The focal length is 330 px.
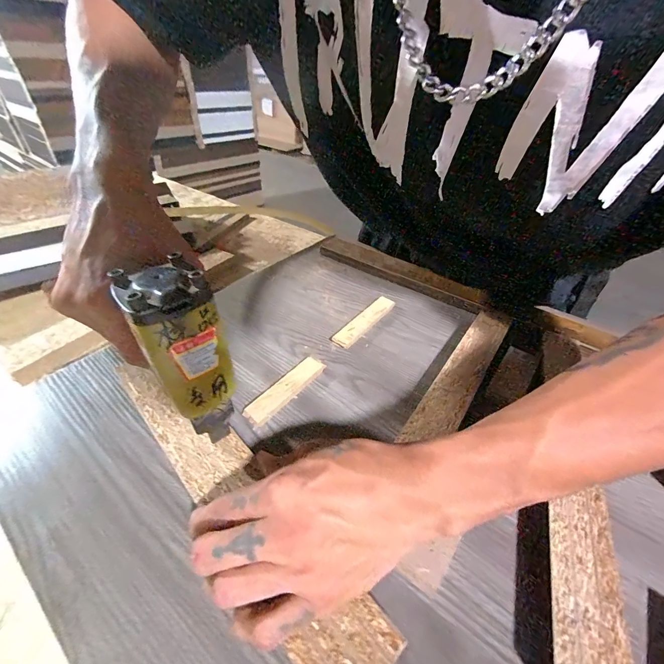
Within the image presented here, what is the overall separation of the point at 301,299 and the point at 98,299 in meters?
0.288

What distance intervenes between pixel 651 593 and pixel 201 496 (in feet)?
0.971

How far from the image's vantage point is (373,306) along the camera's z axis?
0.426 metres

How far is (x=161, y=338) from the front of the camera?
0.168m

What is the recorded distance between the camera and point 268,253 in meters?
0.588

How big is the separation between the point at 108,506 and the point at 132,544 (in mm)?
38

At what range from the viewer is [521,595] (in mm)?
204

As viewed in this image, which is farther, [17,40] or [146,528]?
[17,40]

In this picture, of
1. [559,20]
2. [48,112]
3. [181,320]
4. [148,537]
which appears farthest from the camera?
[48,112]

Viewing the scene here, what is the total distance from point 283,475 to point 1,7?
1667 millimetres

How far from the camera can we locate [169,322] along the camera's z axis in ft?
0.547

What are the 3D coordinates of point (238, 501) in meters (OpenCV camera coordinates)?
(-0.055, 0.099, 0.194)

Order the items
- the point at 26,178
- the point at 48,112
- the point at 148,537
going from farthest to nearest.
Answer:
the point at 48,112 → the point at 26,178 → the point at 148,537

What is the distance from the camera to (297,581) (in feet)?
0.558

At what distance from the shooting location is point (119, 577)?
0.208 meters

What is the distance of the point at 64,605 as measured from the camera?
0.196 metres

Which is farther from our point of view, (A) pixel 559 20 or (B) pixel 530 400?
(B) pixel 530 400

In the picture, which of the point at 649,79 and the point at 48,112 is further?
the point at 48,112

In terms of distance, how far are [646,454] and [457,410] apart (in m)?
0.131

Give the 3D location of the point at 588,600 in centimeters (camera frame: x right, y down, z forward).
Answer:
(14.7, 15.4, 18.9)

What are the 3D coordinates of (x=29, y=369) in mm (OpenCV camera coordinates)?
(-309, 38, 338)

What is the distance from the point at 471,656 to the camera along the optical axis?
0.188m

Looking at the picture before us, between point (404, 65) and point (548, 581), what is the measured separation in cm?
31.2
